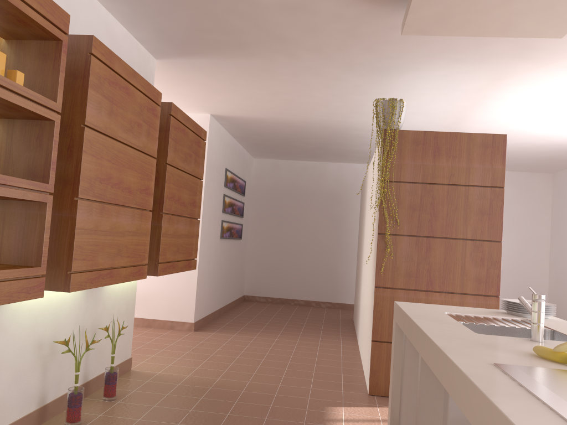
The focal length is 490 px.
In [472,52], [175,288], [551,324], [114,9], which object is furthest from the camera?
[175,288]

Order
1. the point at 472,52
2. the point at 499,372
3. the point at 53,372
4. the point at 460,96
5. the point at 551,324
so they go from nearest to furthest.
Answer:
the point at 499,372 → the point at 551,324 → the point at 53,372 → the point at 472,52 → the point at 460,96

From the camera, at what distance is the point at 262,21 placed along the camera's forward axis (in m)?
3.16

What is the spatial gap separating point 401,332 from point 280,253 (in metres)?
5.86

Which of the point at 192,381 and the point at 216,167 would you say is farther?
the point at 216,167

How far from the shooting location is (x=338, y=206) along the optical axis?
845 cm

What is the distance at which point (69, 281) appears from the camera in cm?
223

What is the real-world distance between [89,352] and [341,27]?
105 inches

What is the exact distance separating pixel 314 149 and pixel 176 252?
4133 mm

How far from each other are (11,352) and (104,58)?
1.52 metres

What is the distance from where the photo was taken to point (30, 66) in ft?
6.78

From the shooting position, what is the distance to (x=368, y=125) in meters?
5.73

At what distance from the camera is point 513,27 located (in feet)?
8.90

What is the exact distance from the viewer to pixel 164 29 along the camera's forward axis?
11.1ft

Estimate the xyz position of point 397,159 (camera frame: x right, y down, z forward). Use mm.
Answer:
(866, -401, 3720)

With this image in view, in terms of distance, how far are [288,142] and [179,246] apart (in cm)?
364

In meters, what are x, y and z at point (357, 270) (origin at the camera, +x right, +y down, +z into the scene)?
(1.04, 0.82, 6.93)

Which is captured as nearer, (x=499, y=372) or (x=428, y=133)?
(x=499, y=372)

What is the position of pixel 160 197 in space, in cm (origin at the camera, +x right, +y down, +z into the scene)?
(-84, -10, 335)

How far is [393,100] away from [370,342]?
6.10 ft

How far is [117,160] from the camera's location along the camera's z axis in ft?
8.57

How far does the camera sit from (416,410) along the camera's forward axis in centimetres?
215

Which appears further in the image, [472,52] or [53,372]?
[472,52]
